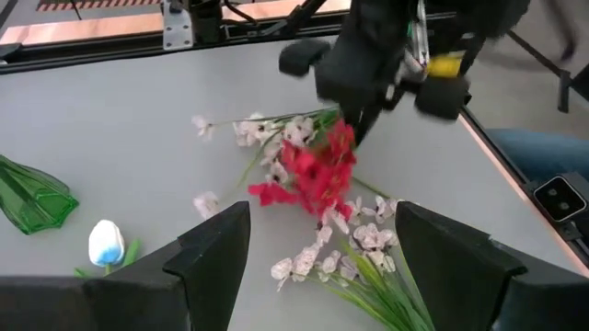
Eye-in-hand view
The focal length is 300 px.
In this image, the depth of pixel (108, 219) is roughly 14 inches.
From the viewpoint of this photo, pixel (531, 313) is 2 inches away.
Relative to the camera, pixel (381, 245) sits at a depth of 12 inches.
